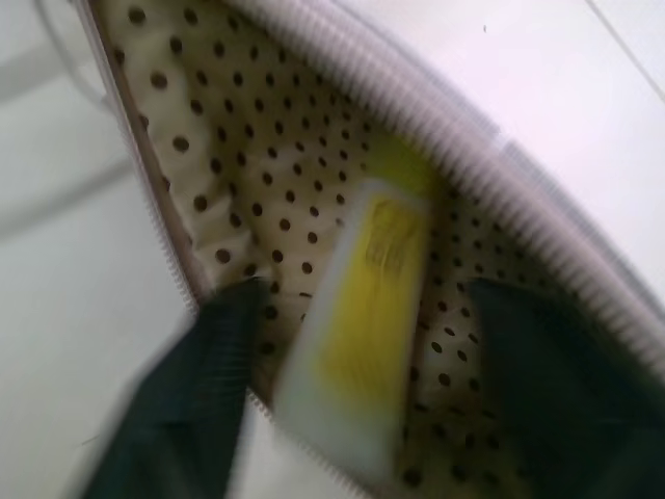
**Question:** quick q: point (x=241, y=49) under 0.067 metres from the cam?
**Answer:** No.

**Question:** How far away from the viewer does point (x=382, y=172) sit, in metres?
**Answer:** 0.12 metres.

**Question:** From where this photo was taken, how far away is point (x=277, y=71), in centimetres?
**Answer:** 11 centimetres.

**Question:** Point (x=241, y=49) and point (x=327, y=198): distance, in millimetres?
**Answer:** 44 millimetres.

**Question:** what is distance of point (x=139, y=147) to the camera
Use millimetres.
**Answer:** 85 millimetres.

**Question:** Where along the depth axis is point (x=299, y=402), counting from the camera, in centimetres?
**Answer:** 9 centimetres.

